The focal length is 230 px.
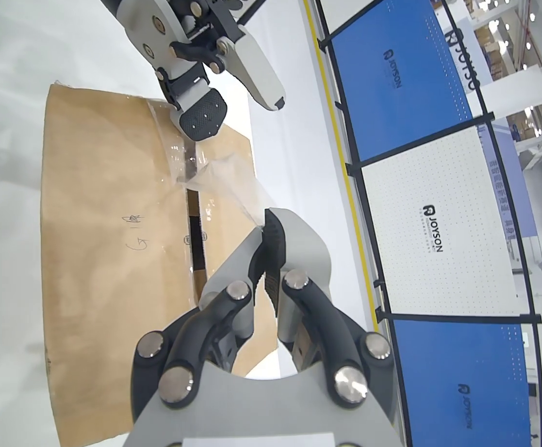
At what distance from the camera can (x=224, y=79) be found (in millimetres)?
568

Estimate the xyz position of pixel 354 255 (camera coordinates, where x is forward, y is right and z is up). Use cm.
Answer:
(214.7, 74.1, -32.5)

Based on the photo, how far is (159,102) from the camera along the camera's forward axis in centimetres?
24.3

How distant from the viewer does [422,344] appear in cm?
208.1

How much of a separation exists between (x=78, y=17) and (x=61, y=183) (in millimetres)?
399

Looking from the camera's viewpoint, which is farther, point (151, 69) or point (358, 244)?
point (358, 244)

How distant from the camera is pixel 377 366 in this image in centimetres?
6.7

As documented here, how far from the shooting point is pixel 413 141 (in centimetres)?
199.2

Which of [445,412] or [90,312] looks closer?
[90,312]

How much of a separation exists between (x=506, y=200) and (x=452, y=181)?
0.381 meters

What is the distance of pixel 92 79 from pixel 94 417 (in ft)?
1.518

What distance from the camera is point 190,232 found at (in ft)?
0.803

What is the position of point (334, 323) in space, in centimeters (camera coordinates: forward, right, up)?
(7.4, 1.9, -3.2)

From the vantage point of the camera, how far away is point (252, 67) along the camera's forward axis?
0.139 metres

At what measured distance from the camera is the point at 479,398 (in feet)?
5.840

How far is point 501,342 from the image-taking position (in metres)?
1.680

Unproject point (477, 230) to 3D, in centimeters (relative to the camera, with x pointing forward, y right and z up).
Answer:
(175.5, 159.8, -7.3)

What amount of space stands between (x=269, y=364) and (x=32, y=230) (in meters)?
0.485

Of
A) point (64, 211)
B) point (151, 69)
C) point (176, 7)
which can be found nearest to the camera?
point (176, 7)

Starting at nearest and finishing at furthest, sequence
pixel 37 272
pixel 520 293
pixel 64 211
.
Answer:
pixel 64 211 < pixel 37 272 < pixel 520 293

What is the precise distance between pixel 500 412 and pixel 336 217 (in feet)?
6.520

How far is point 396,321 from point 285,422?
103.92 inches
